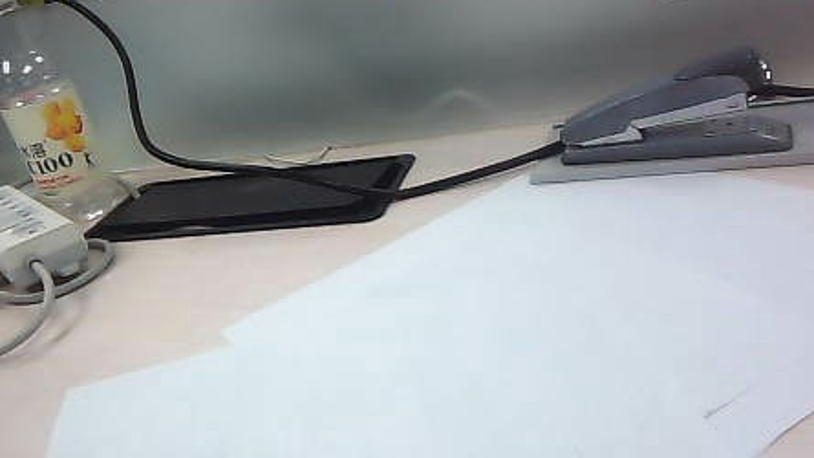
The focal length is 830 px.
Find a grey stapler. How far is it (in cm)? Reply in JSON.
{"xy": [692, 114], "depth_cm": 52.1}
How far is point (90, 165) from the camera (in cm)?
71.5
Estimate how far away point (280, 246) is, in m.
0.583
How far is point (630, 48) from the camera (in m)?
0.605
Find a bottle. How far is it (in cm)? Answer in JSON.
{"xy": [41, 105], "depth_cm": 67.8}
